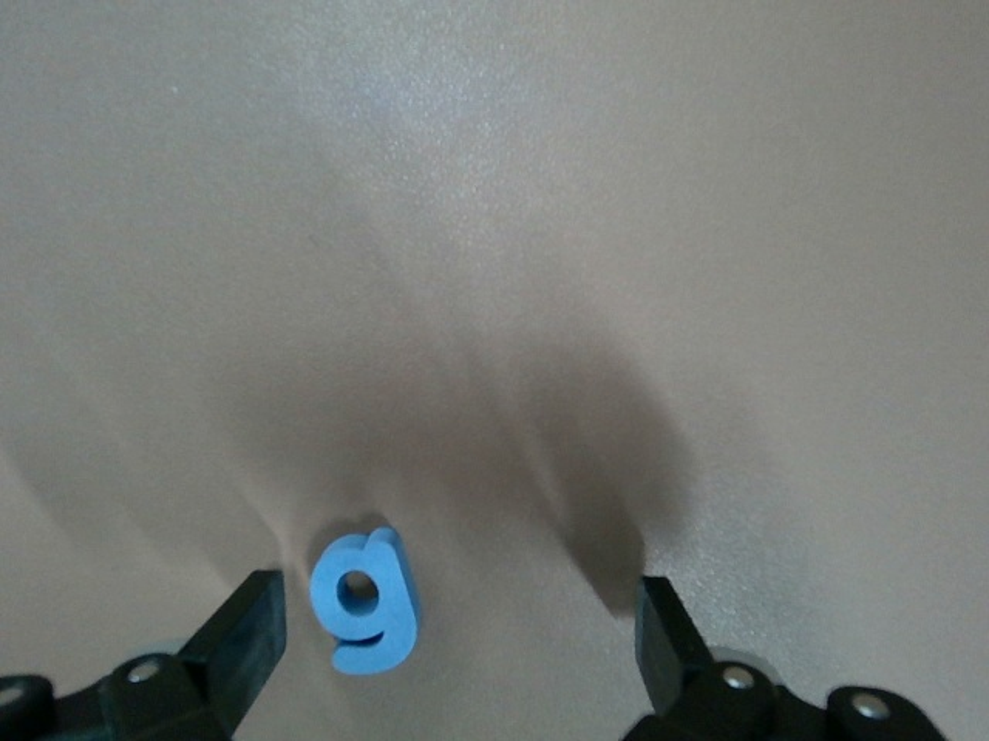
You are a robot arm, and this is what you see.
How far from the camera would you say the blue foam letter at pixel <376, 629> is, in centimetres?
Roughly 14.6 centimetres.
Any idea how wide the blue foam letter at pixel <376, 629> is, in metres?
About 0.025 metres across.
